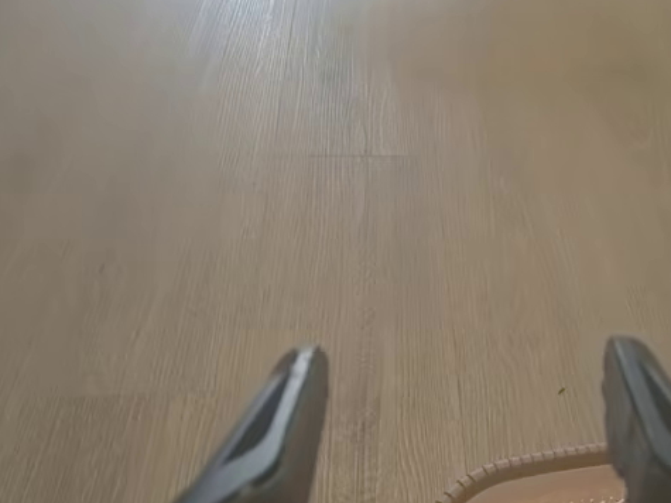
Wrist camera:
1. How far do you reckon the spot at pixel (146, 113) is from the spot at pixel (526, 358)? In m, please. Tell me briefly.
I'd say 0.548 meters.
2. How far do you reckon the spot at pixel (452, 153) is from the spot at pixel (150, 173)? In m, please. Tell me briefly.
I'd say 0.332 meters.
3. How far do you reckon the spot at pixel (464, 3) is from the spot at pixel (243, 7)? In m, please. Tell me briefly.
I'd say 0.319 meters.
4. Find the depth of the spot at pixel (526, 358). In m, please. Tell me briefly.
Roughly 0.591 meters from the viewpoint.
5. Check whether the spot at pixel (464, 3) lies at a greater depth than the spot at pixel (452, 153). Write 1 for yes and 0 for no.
1
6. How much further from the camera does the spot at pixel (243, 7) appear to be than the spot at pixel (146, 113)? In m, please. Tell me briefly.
The spot at pixel (243, 7) sits 0.164 meters further back.
